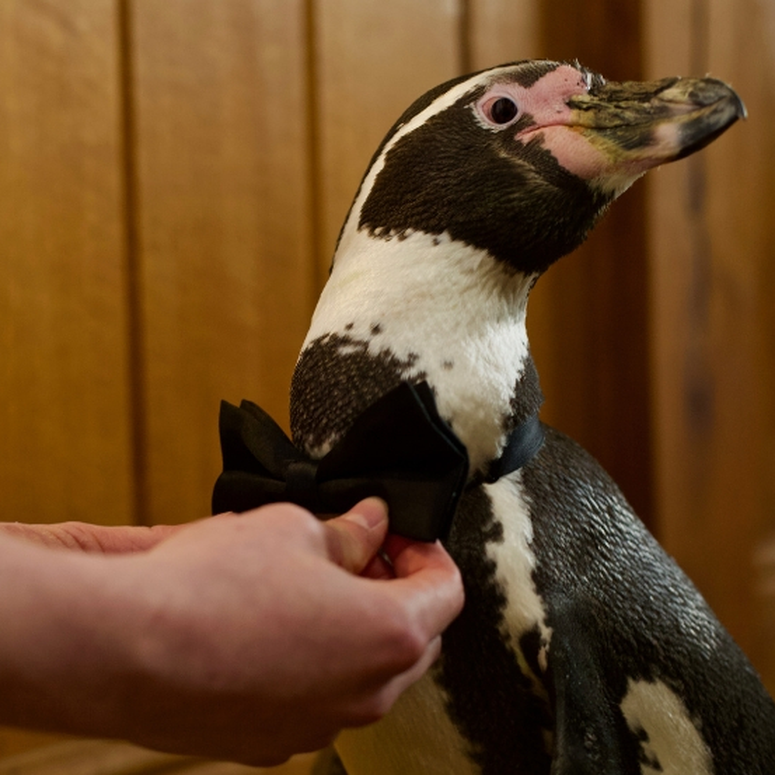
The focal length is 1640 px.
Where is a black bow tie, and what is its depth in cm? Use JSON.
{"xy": [362, 464], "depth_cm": 60.9}
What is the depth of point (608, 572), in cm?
64.5
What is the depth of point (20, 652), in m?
0.485
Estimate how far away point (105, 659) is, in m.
0.496
